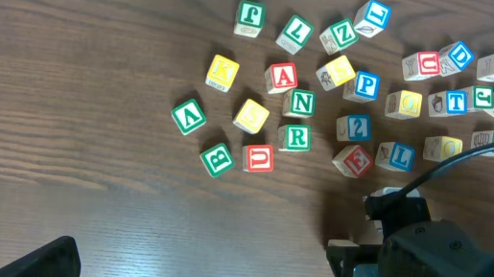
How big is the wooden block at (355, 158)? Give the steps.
Real size ≈ 3.8 cm
Opposite edges: (342, 173), (364, 150)
Size in the image = √((364 − 342)² + (173 − 150)²) = 32 px
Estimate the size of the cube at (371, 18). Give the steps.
Real size ≈ 4.0 cm
Opposite edges: (357, 12), (386, 25)
Size in the image = √((386 − 357)² + (25 − 12)²) = 32 px
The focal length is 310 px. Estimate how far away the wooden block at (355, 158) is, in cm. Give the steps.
Distance from the camera = focal length × real size ÷ size in the image = 310 × 3.8 ÷ 32 = 36.8 cm
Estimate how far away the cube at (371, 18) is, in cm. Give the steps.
Distance from the camera = focal length × real size ÷ size in the image = 310 × 4.0 ÷ 32 = 38.8 cm
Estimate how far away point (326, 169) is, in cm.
40.3
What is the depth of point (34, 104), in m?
0.358
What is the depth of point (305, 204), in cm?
39.7
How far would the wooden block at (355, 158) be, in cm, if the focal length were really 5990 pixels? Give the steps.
Distance from the camera = focal length × real size ÷ size in the image = 5990 × 3.8 ÷ 32 = 711.3 cm
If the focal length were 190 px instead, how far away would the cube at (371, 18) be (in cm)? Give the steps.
Distance from the camera = focal length × real size ÷ size in the image = 190 × 4.0 ÷ 32 = 23.8 cm
